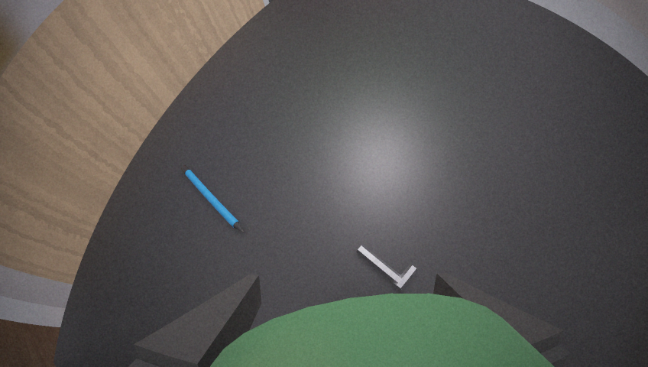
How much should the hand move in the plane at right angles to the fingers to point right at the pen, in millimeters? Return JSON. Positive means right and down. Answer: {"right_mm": -137, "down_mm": -22}
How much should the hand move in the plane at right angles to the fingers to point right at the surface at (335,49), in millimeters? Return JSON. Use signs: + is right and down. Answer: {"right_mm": 0, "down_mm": -229}
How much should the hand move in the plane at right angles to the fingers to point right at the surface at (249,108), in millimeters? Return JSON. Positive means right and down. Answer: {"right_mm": -114, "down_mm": -133}
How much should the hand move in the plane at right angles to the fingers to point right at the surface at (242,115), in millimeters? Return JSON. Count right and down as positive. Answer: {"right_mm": -122, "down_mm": -123}
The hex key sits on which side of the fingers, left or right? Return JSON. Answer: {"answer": "right"}
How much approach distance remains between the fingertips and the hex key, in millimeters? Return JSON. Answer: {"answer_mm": 97}
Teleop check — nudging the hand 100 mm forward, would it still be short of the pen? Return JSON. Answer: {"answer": true}
